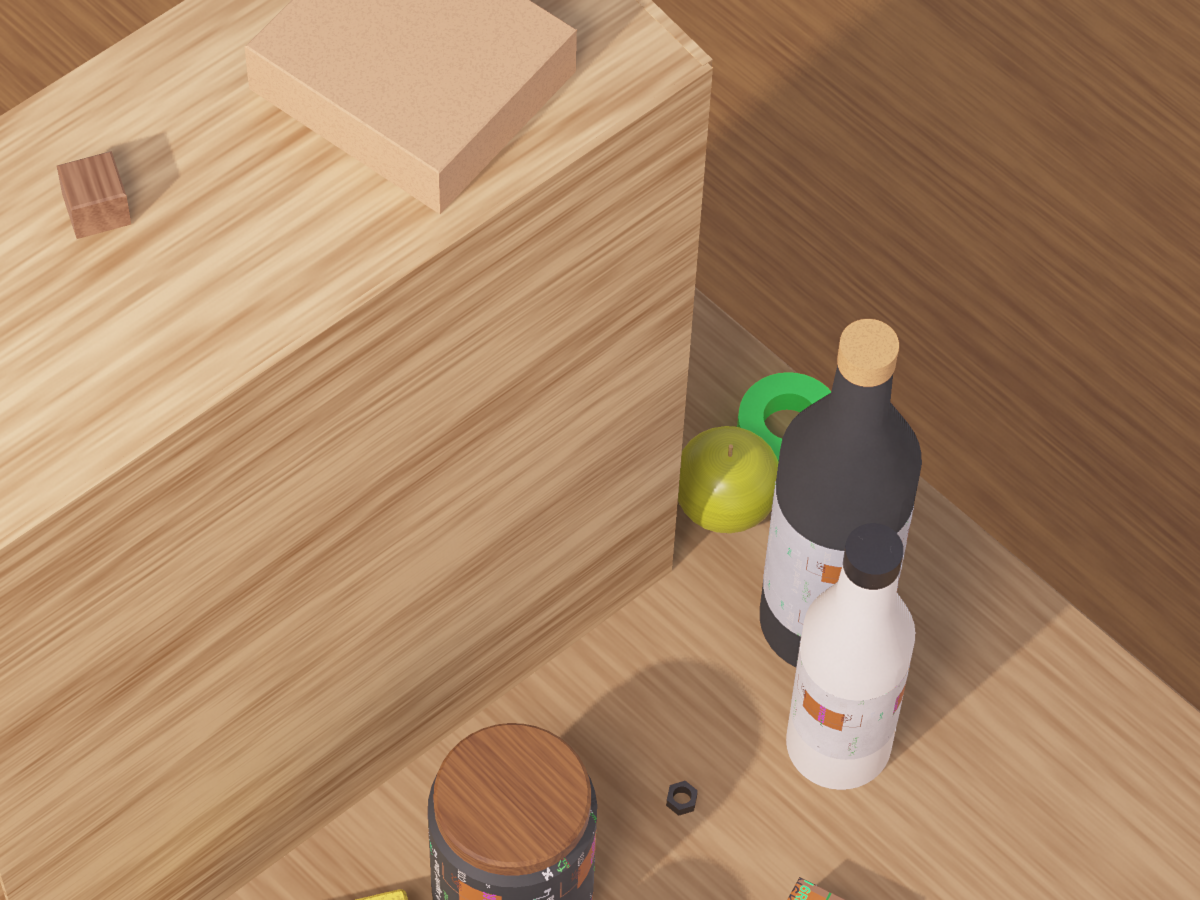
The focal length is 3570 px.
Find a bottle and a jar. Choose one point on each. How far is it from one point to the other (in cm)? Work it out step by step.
Bottle: at (852, 666), depth ≈ 188.7 cm
Jar: at (512, 819), depth ≈ 185.7 cm
Difference in the image plane ≈ 19.5 cm
Depth difference = 188.7 − 185.7 = 3.0 cm
Total distance = √(difference in the image plane² + depth difference²) = √(19.5² + 3.0²) = 19.7 cm
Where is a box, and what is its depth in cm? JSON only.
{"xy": [414, 81], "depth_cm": 160.0}
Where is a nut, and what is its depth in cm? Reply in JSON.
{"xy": [681, 789], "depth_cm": 200.7}
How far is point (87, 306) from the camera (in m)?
1.578
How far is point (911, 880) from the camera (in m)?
1.987
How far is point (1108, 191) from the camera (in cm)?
322.4
